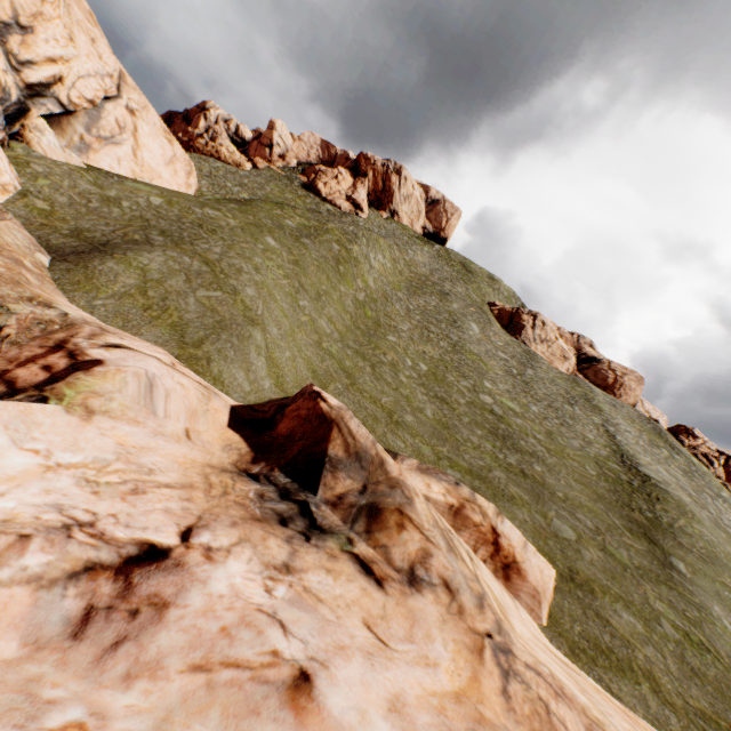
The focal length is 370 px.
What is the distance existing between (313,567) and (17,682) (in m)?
4.06

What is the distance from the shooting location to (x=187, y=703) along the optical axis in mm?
3523

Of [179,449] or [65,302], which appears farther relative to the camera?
[65,302]

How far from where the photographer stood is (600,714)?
241 inches

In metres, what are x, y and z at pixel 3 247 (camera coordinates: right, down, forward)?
(-10.52, -3.44, 10.63)

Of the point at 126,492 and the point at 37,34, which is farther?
the point at 37,34

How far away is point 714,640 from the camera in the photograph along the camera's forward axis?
13914 millimetres

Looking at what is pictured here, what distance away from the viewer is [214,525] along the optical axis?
6.38m

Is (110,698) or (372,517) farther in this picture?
(372,517)

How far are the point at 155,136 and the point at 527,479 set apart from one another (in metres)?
33.2

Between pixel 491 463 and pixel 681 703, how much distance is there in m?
11.0

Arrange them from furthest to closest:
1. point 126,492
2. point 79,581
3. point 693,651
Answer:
point 693,651, point 126,492, point 79,581

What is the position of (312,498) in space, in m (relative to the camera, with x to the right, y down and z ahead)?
(-1.27, 3.17, 8.71)

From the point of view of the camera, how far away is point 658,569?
16.8 metres

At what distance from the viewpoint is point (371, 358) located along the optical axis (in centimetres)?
2491

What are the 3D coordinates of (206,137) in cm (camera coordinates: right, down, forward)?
(-2733, -3908, 6269)

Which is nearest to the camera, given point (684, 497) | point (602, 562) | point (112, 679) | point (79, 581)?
point (112, 679)

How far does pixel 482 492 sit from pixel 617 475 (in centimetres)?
1489

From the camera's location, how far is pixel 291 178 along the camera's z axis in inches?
2584

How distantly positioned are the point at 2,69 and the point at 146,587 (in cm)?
2323

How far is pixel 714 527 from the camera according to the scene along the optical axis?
24.5 metres

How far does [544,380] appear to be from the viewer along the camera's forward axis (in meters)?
41.7

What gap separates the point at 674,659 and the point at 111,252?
977 inches
